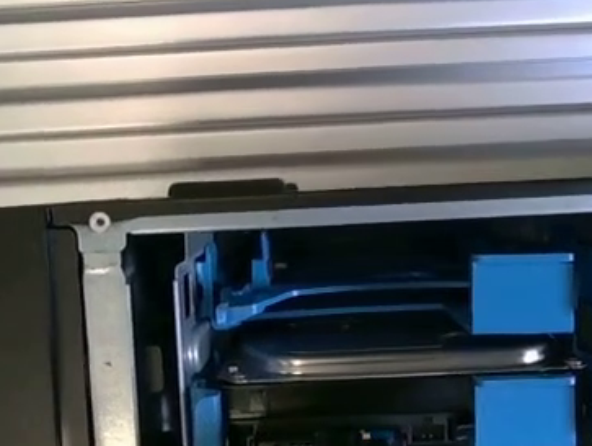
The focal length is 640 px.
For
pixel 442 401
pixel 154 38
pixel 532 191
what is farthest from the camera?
pixel 154 38

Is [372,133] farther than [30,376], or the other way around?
[372,133]

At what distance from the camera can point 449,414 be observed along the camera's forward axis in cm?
17.1

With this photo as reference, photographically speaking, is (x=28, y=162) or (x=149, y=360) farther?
(x=28, y=162)

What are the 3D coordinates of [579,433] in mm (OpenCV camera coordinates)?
(75, 56, 169)

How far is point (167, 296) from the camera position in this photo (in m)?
0.17

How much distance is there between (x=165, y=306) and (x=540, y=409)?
4.00 inches

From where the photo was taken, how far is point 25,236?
0.500ft

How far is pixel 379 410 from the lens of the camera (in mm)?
172

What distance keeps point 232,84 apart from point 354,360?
7.49 inches

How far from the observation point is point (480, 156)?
12.72 inches

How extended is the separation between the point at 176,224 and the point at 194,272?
40 millimetres

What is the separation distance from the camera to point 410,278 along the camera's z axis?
191 millimetres

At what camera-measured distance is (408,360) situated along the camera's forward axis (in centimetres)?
17.3

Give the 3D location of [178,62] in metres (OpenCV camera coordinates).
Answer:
(-0.059, -0.081, 0.324)

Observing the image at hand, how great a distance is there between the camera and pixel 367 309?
19.1 cm

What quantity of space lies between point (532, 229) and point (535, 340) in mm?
30

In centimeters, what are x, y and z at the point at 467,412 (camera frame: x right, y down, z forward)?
(4.6, 5.0, 17.0)

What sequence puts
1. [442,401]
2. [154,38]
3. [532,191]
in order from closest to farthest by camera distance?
[532,191] → [442,401] → [154,38]

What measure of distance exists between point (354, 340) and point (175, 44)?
0.668 ft

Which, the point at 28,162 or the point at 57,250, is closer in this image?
the point at 57,250

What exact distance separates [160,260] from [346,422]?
6.6cm

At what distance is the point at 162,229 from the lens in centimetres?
15.2
